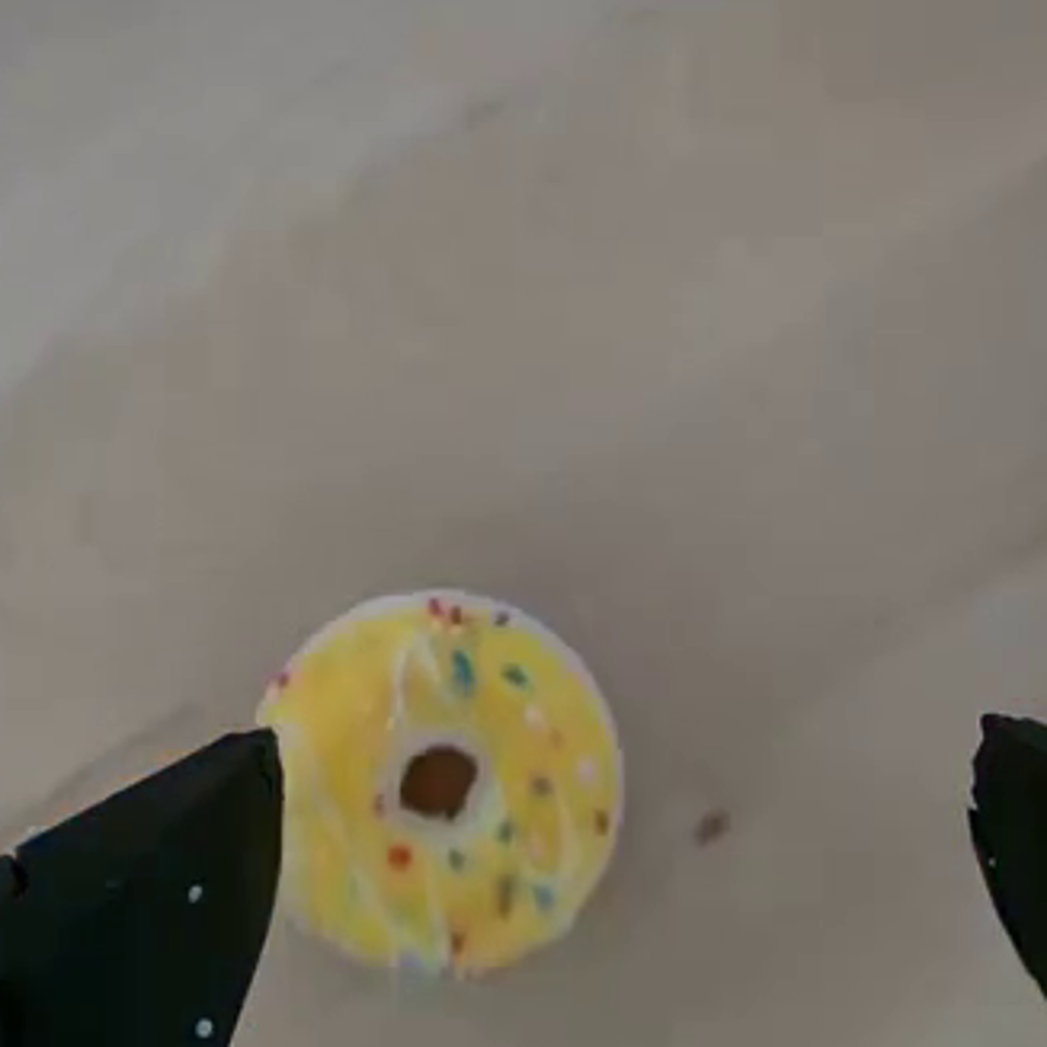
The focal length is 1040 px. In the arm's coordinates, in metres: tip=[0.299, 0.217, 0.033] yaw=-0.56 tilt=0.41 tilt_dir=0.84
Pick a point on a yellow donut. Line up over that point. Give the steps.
Yellow donut: at (433, 706)
Spot straight below the gripper: (568, 711)
Offset right in the picture ≈ -0.020 m
Offset up in the picture ≈ 0.003 m
Picture right, in the arm's axes = (cos(yaw), sin(yaw)) = (cos(-0.56), sin(-0.56)) = (0.847, -0.531)
Picture up, in the arm's axes = (-sin(yaw), cos(yaw)) = (0.531, 0.847)
Move = offset right × picture right + offset up × picture up = -0.020 × (0.847, -0.531) + 0.003 × (0.531, 0.847) = (-0.015, 0.013) m
Target = tip + move = (0.299, 0.217) + (-0.015, 0.013) = (0.284, 0.230) m
Distance to move = √((-0.015)² + 0.013²) = 0.01985 m
Lined up to begin with (within 0.02 m)? 0.01985 < 0.02, so yes
